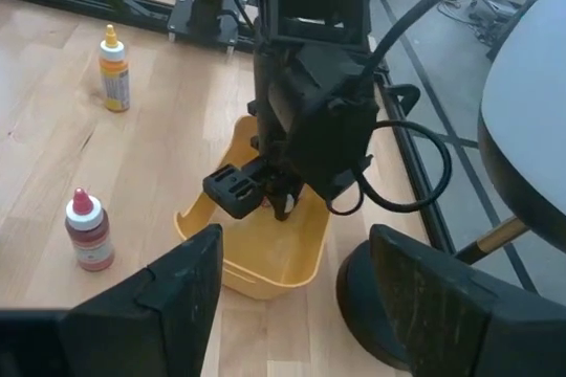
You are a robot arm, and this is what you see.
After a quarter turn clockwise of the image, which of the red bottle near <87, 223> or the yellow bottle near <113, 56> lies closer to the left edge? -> the red bottle
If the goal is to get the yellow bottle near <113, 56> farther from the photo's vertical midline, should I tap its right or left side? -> right
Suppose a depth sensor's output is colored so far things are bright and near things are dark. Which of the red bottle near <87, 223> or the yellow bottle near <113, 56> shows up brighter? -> the yellow bottle
